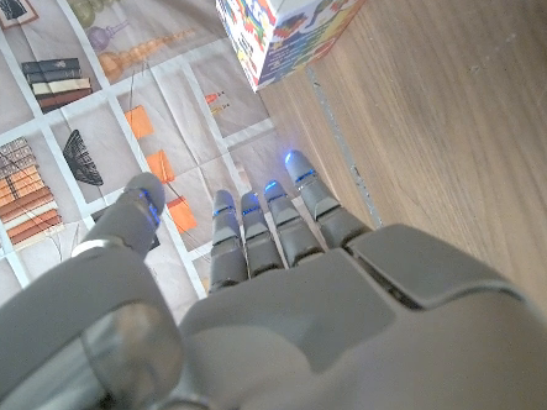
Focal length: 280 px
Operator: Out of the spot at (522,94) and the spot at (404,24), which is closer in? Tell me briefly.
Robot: The spot at (522,94) sits closer.
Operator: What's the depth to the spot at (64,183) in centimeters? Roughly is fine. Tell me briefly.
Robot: Roughly 52 cm from the viewpoint.
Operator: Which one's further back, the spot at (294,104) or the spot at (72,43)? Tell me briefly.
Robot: The spot at (72,43) is the farther one.
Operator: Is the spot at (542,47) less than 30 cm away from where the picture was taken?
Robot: yep
